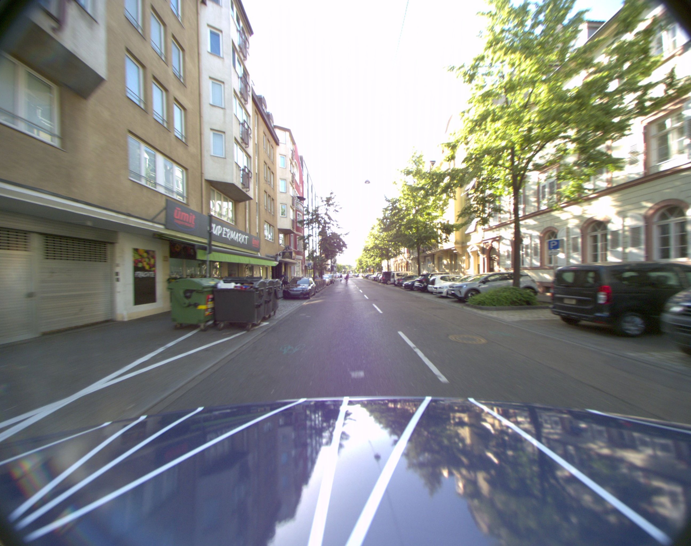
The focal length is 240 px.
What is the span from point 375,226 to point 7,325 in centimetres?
4033

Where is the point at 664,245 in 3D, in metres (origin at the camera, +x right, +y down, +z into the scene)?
(13.08, -1.25, 10.00)

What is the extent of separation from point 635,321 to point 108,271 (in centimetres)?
1474

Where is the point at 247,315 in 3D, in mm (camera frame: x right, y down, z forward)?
(-2760, 1111, 6759)

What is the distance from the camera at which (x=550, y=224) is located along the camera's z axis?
1458cm

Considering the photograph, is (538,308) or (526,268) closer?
(538,308)

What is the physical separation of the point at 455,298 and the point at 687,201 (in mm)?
8722

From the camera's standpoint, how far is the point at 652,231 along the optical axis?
987 cm

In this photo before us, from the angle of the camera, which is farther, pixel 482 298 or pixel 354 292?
pixel 354 292

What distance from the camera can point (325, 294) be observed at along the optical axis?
20.6m

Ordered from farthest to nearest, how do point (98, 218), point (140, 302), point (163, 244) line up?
point (163, 244) → point (140, 302) → point (98, 218)

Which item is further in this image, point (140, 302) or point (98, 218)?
point (140, 302)

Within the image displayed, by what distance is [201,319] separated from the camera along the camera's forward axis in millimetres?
6564

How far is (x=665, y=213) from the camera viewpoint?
31.3 ft

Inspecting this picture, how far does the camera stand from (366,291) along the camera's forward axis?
23.9 m

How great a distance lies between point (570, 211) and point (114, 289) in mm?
21009

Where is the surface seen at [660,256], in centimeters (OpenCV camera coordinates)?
(1287, -80, 995)

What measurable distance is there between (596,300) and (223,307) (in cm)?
948

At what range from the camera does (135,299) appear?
27.8 feet

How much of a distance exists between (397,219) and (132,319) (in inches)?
818

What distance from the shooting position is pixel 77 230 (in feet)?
22.5

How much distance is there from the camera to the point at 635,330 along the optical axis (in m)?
5.64

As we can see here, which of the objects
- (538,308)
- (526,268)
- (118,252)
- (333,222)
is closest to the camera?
(118,252)
